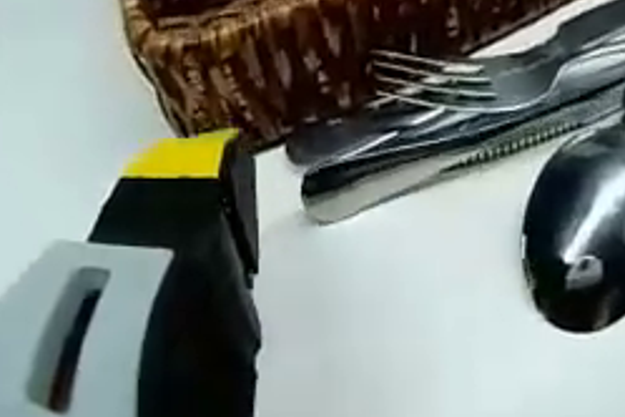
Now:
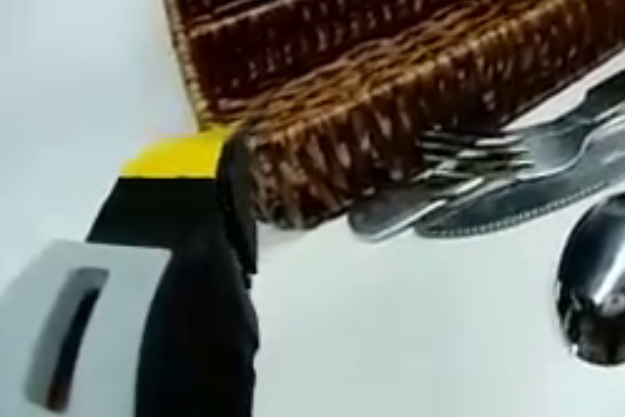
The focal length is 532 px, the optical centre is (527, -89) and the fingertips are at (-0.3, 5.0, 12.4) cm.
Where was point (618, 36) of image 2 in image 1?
out of view
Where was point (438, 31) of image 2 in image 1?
out of view
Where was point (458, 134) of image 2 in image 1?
[415, 57]
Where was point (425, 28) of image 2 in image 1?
out of view
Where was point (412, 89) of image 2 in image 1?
out of view
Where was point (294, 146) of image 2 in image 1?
[228, 52]
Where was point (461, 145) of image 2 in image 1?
[419, 68]
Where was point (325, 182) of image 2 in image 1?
[261, 102]
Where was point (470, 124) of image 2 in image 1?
[429, 49]
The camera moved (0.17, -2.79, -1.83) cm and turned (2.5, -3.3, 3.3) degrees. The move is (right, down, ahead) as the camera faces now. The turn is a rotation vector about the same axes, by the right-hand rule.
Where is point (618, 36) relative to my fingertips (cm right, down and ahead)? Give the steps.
In image 1: out of view, so can't triangulate
Depth ≈ 26.3 cm
Right of the camera ≈ 4.6 cm
Down from the camera ≈ 6.4 cm
Offset = (right, down, depth) − fingertips = (4.6, 6.4, 26.3) − (-0.3, 5.0, 12.4) = (4.9, 1.4, 13.9) cm
Between the fingers? no
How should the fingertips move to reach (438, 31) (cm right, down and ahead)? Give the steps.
In image 1: out of view, so can't triangulate
Depth ≈ 27.4 cm
Right of the camera ≈ -4.8 cm
Down from the camera ≈ 6.3 cm
Offset = (right, down, depth) − fingertips = (-4.8, 6.3, 27.4) − (-0.3, 5.0, 12.4) = (-4.5, 1.3, 15.0) cm
Between the fingers? no
